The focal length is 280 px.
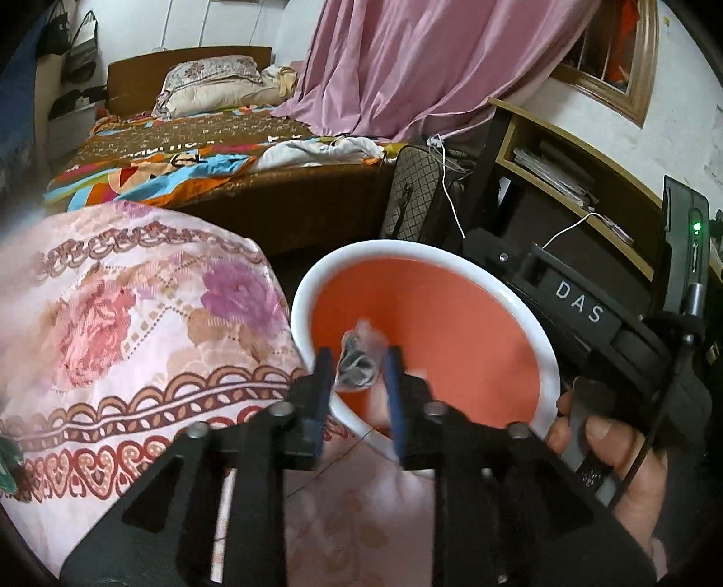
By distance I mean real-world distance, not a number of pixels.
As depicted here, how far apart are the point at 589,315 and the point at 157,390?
18.9cm

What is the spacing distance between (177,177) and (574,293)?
0.674m

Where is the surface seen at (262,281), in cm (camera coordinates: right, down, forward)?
(-8.1, -0.6, 23.1)

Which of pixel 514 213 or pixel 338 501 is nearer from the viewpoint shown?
pixel 338 501

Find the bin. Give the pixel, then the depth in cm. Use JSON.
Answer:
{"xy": [312, 289], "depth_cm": 24.6}

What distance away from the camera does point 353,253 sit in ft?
0.987

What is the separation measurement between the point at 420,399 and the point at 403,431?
0.016 metres

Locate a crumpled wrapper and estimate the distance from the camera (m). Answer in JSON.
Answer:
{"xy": [359, 361], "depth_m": 0.121}

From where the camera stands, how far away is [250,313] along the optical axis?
181 millimetres

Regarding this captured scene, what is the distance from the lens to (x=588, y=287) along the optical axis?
7.5 centimetres

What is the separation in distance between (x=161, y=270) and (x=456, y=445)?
199mm

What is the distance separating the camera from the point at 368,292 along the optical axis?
33.0 cm

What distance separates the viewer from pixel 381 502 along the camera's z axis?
0.317 ft

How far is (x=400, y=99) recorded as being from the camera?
2.797ft

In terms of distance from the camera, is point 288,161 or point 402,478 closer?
point 402,478

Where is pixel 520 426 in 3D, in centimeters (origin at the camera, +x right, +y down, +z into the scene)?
(4.9, 4.2, 6.6)

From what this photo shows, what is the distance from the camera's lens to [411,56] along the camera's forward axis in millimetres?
707

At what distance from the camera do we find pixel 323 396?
8.8 cm

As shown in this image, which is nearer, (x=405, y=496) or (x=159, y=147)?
(x=405, y=496)
